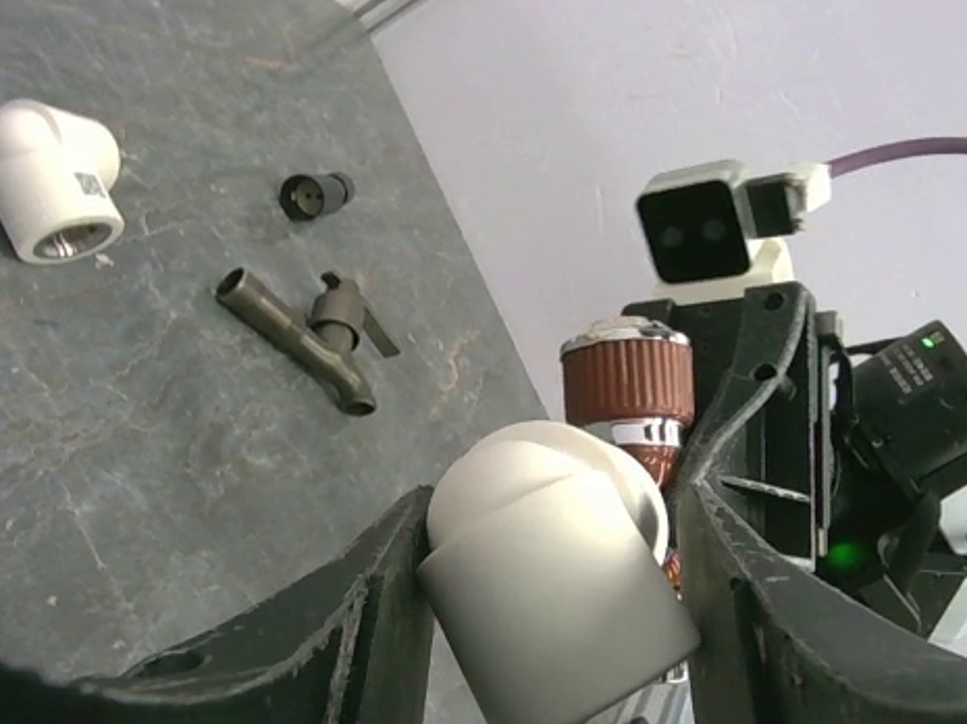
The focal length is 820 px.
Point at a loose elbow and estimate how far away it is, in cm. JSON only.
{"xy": [44, 184], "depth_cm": 28.7}
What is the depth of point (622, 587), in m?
0.116
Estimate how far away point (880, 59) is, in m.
0.763
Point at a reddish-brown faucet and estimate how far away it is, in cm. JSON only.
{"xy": [629, 377], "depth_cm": 22.6}
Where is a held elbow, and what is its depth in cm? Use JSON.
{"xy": [520, 625], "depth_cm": 11.5}
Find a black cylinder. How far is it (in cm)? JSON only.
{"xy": [315, 194], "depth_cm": 51.3}
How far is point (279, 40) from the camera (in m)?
0.619
